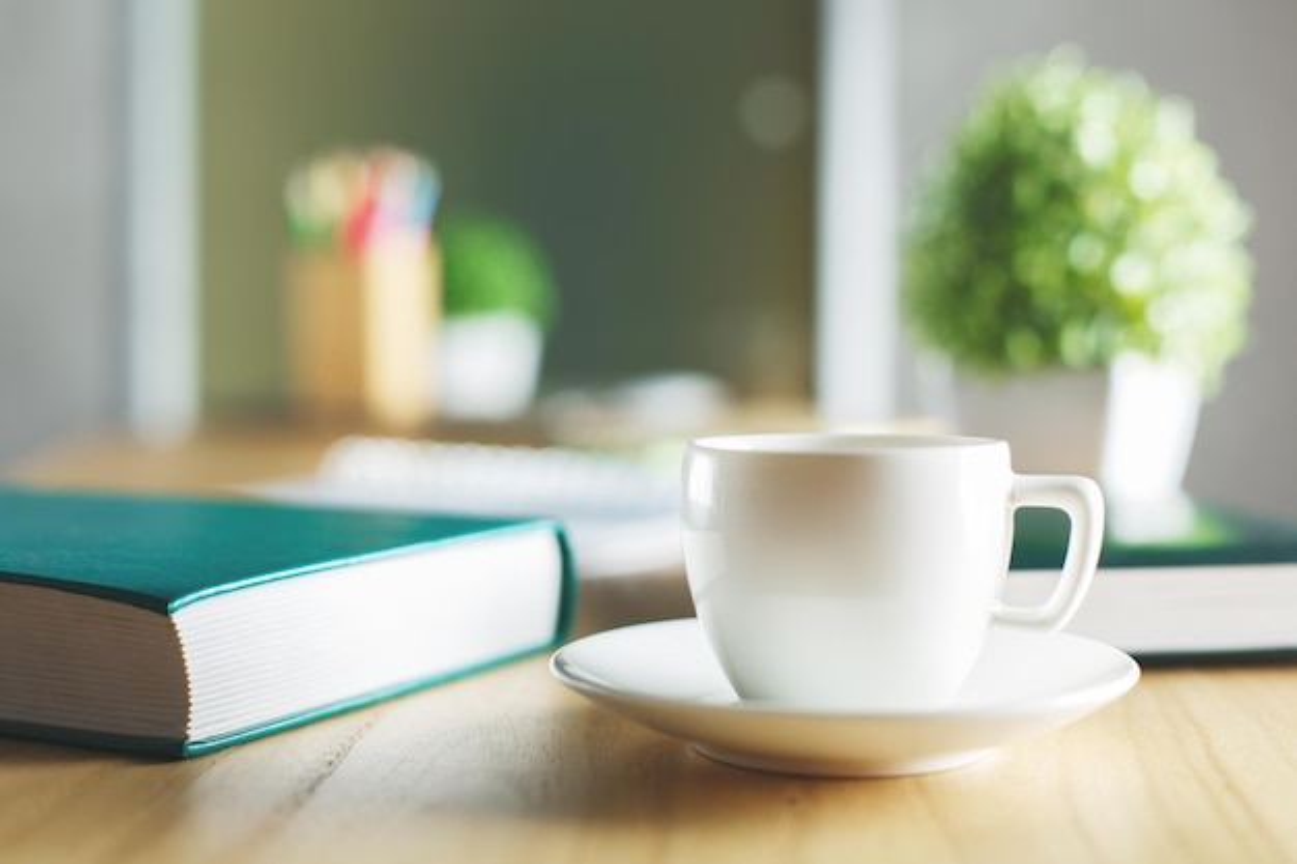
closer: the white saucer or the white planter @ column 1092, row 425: white saucer
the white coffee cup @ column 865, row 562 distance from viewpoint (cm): 62.6
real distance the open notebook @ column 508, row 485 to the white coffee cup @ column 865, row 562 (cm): 36.7
